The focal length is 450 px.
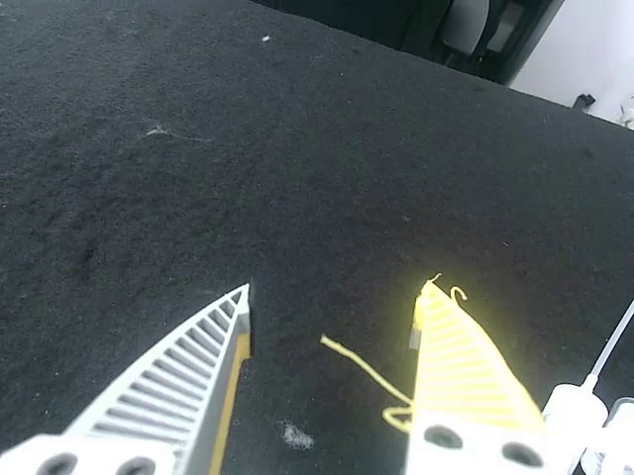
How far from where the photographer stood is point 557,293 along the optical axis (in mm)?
259

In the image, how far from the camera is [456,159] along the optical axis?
0.32m

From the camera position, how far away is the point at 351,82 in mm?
360

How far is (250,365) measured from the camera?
0.657 ft

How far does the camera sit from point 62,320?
0.649ft

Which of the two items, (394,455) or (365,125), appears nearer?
(394,455)

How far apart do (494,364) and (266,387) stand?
121 millimetres

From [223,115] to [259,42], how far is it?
0.338 feet

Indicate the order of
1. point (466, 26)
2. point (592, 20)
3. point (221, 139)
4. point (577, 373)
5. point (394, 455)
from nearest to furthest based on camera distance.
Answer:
point (394, 455) → point (577, 373) → point (221, 139) → point (466, 26) → point (592, 20)

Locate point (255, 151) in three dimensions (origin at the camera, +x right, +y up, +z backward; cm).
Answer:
(-3.2, 5.0, -28.8)

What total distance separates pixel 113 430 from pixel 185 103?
0.860ft

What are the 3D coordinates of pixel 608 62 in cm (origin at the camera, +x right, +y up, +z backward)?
(98.3, 54.4, -145.7)

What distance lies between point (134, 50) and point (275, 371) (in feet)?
0.85

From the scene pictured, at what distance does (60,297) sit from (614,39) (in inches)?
68.06

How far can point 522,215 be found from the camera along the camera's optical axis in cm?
29.7

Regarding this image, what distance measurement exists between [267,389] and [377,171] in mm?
162

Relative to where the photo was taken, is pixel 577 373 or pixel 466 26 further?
pixel 466 26

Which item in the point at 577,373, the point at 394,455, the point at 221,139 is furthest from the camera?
the point at 221,139

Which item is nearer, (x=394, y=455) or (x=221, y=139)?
(x=394, y=455)

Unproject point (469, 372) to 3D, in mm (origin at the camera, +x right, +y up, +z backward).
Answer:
(35, -30, -97)

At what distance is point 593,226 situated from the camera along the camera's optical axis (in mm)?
303

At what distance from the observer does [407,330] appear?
0.23m

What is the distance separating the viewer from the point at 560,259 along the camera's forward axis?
0.28 meters
